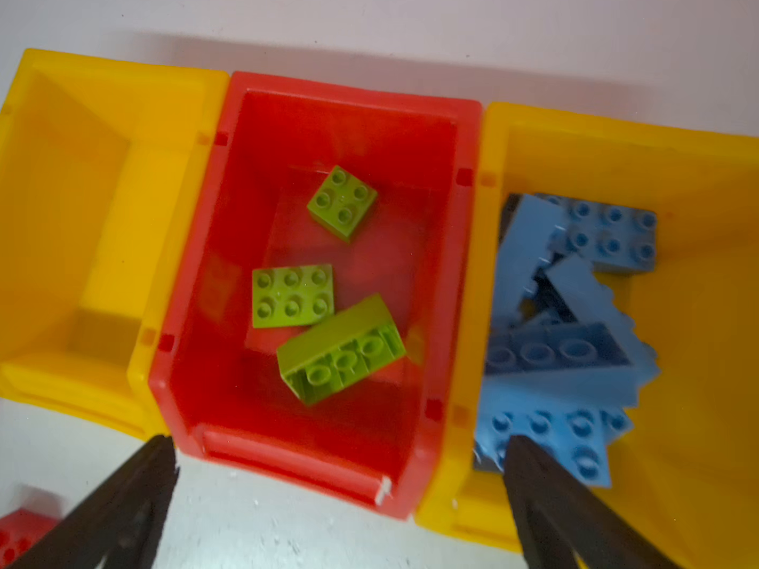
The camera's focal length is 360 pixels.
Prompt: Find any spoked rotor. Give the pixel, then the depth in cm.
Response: This photo doesn't show any spoked rotor.

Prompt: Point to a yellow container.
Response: (730, 321)

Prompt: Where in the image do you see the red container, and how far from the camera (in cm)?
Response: (286, 465), 17.6 centimeters

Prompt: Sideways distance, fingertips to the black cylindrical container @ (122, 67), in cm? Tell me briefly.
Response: This image doesn't seem to have a black cylindrical container in it.

